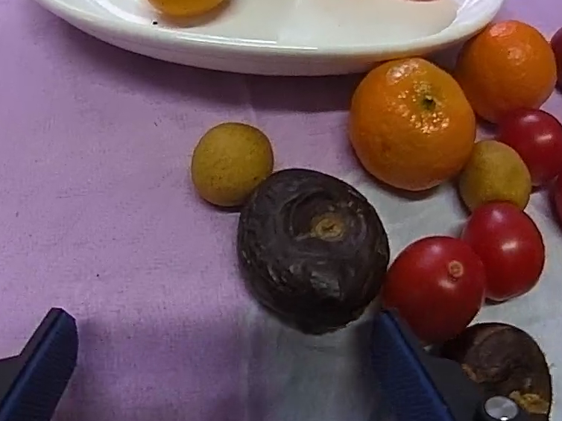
For this image, determine the depth of the dark brown fruit at x=313, y=249. (in mm) Digits only. -> 117
What's the dark brown fruit at x=313, y=249's width in mm? Digits only. -> 44
